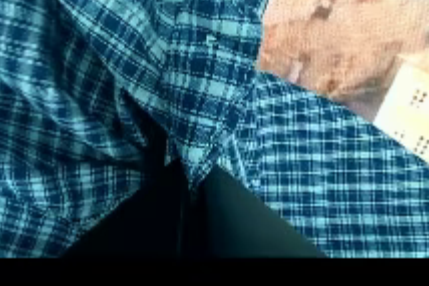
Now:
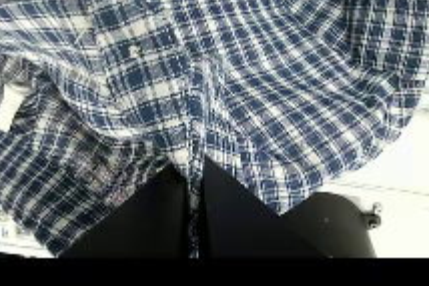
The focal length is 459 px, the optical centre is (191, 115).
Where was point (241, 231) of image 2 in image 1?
on the gripper
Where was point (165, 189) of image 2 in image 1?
on the gripper
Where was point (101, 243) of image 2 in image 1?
on the gripper
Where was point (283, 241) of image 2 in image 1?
on the gripper
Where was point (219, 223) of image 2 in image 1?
on the gripper
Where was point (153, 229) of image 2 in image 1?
on the gripper
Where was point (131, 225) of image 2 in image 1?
on the gripper
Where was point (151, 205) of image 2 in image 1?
on the gripper
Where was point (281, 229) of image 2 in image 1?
on the gripper
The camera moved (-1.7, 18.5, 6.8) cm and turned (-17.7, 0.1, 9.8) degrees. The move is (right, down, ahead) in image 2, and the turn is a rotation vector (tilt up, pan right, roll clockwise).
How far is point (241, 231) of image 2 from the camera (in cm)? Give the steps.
Same point in image 1: it moves with the camera, so can't triangulate
Estimated depth ≈ 9.8 cm
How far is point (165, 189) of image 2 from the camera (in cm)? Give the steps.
Same point in image 1: it moves with the camera, so can't triangulate
Estimated depth ≈ 11.8 cm
